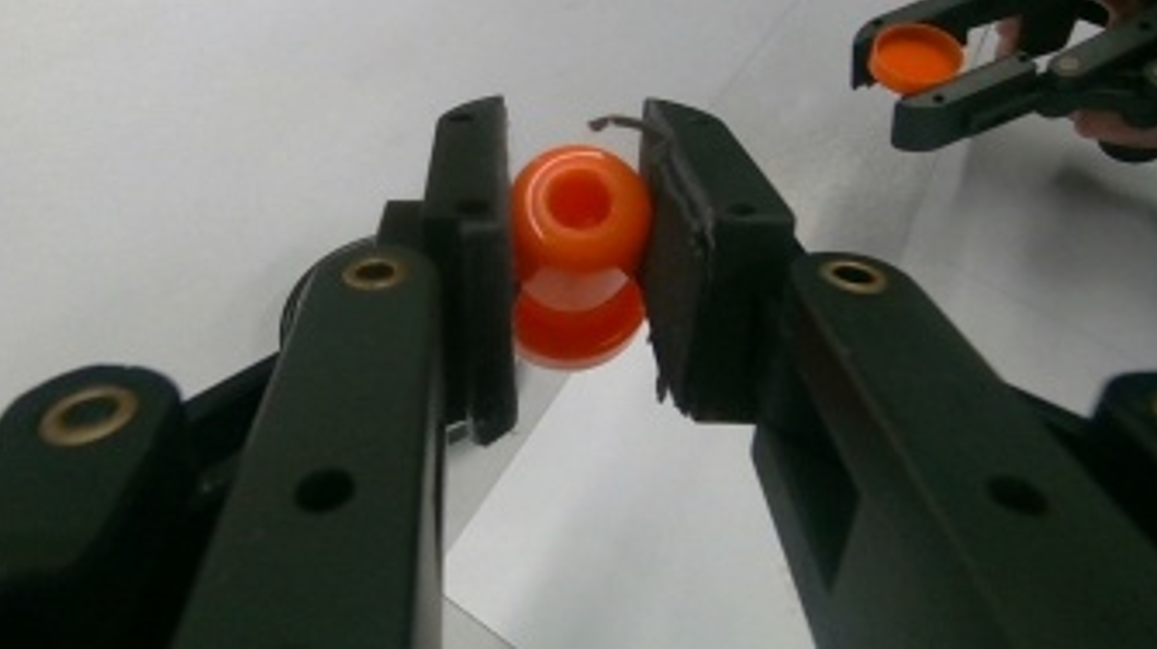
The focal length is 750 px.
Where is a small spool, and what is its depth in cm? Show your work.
Location: (578, 191)
Edge pixels: (581, 146), (581, 367)
Size in pixels = 367 - 146 = 221 px
Real size ≈ 3.1 cm
Distance from the camera = focal length × real size / size in pixels = 750 × 3.1 / 221 = 10.5 cm
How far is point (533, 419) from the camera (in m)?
0.213
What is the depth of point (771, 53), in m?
0.358
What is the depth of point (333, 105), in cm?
28.9
